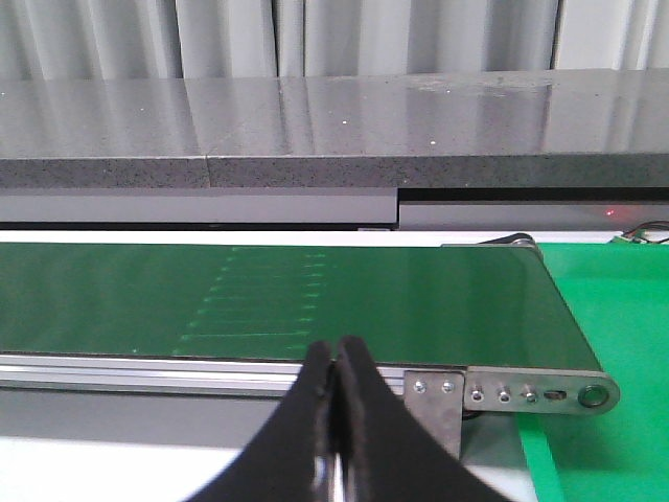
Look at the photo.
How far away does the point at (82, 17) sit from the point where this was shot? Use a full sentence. From the lens, the point at (82, 17) is about 120.4cm away.
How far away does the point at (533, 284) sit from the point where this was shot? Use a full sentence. From the lens, the point at (533, 284) is about 36.9cm away.
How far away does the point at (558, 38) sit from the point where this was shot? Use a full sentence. From the lens, the point at (558, 38) is about 112.8cm away.
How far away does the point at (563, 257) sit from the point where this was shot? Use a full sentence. From the lens, the point at (563, 257) is about 50.6cm away.
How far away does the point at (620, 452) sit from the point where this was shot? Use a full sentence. From the lens, the point at (620, 452) is about 32.2cm away.
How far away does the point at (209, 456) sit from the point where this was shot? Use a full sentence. From the lens, the point at (209, 456) is about 34.3cm away.
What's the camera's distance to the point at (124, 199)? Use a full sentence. The point at (124, 199) lies at roughly 64.0cm from the camera.
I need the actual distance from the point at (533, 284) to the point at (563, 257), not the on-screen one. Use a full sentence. The vector from the point at (533, 284) to the point at (563, 257) has a length of 15.9cm.
